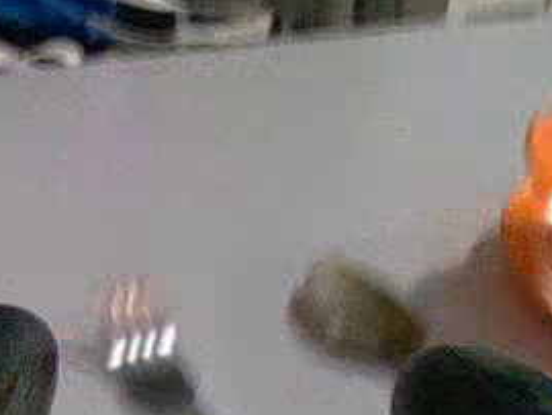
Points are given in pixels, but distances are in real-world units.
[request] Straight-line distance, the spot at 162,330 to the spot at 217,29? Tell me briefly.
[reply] My estimate is 54.8 cm.
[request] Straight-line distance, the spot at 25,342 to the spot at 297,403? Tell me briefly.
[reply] My estimate is 18.5 cm.
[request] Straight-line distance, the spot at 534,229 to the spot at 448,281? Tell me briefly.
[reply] My estimate is 3.7 cm.
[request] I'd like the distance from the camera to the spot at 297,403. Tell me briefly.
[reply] It's 26.3 cm away.
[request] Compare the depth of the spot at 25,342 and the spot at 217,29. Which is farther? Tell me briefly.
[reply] The spot at 217,29 is farther.
